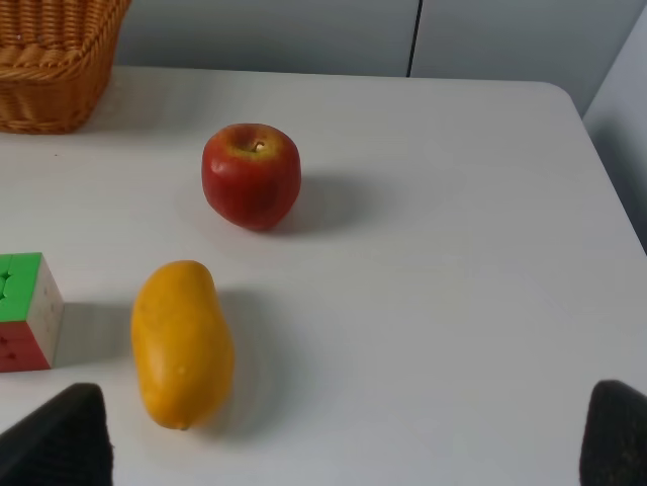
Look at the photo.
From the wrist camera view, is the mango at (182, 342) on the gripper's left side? yes
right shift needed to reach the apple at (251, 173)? no
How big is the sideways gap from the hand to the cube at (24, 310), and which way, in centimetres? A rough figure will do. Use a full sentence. Taken left-right from the claw, the cube at (24, 310) is located 17 centimetres to the left.
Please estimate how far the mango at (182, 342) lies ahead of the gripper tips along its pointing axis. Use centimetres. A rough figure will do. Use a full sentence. The approach depth from the fingertips to the mango at (182, 342) is about 21 centimetres.
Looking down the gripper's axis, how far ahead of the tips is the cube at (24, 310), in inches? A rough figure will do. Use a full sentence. Depth-wise, along the approach, the cube at (24, 310) lies in front of the fingers by 9 inches.
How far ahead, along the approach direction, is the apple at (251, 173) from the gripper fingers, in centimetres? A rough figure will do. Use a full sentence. Projected onto the approach axis, the distance from the fingertips to the apple at (251, 173) comes to 34 centimetres.
